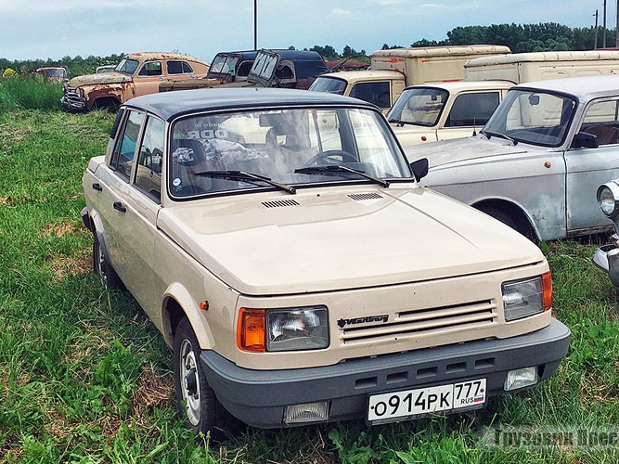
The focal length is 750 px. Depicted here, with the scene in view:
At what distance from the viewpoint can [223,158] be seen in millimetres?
4205

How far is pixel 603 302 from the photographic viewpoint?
5.35 meters

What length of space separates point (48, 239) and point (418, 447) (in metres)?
5.09

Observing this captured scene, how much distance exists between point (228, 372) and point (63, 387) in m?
1.53

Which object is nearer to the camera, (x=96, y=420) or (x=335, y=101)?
(x=96, y=420)

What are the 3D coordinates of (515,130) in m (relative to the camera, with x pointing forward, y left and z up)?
(7.04, -1.94, 0.95)

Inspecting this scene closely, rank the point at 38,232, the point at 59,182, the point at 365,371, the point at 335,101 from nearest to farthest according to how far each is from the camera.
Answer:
the point at 365,371
the point at 335,101
the point at 38,232
the point at 59,182

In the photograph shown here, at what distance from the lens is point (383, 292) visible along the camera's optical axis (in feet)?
10.1

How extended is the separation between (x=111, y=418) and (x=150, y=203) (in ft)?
3.86

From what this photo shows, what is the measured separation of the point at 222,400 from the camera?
3126 mm

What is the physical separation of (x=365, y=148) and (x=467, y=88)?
5069mm

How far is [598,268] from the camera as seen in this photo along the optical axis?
18.5 ft

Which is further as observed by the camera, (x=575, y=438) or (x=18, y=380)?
(x=18, y=380)

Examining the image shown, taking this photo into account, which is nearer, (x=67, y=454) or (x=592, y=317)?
(x=67, y=454)

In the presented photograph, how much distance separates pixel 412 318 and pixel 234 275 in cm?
76

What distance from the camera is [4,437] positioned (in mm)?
3687

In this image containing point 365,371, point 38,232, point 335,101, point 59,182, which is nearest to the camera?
point 365,371

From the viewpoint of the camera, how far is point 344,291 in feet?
9.98

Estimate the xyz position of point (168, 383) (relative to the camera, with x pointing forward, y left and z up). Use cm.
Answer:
(426, 80, -86)

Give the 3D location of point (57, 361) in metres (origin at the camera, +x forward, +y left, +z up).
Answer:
(4.54, 1.51, -0.78)

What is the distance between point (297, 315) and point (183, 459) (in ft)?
2.98

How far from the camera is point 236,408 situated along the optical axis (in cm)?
307

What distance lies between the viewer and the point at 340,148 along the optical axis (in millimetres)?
4583
